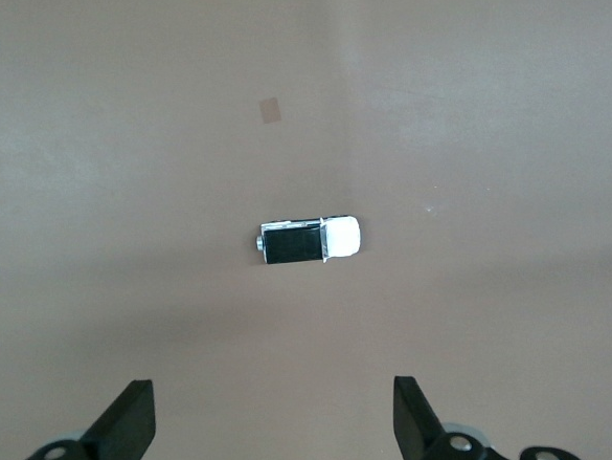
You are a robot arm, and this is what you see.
Let me check the distance from the jeep @ (x=309, y=241) to the spot at pixel (x=347, y=360). I need it in centimetres. -> 20 centimeters or so.
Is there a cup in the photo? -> No, there is no cup in view.
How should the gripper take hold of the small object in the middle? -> Gently, across its narrow sides
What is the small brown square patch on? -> The plain beige surface
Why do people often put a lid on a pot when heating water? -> A lid keeps the heat in, so the water boils faster.
